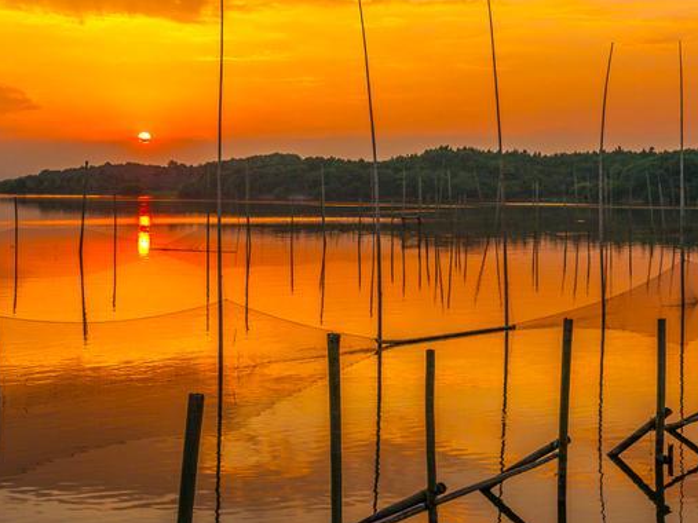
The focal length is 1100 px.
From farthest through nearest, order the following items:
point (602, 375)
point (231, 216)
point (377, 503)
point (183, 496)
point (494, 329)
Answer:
point (231, 216)
point (494, 329)
point (602, 375)
point (377, 503)
point (183, 496)

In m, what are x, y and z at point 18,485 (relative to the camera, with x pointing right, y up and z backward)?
(-2.87, -1.94, -9.53)

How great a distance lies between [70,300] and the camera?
2384 cm

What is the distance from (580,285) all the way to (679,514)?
19.1 m

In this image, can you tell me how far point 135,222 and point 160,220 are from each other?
332 cm

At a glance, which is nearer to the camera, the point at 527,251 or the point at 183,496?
the point at 183,496

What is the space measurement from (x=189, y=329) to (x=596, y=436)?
8282 mm

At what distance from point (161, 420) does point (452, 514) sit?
405 centimetres

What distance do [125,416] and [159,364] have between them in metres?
3.02

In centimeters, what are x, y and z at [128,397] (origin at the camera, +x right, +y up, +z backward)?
(-258, -159, -1284)

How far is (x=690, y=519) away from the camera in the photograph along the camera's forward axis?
886 cm

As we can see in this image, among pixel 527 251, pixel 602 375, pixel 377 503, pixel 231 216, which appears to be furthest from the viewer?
pixel 231 216

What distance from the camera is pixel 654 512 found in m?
8.96

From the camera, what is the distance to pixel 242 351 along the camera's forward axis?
15.9m

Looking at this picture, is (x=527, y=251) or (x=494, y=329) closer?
(x=494, y=329)

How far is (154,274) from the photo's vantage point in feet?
101

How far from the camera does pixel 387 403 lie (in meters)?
12.7

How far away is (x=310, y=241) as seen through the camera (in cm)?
4400

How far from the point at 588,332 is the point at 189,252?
2310 centimetres

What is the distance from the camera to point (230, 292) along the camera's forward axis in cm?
2635

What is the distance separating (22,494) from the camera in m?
9.26

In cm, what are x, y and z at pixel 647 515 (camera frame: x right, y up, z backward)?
(243, -206, -891)

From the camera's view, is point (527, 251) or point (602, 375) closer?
point (602, 375)
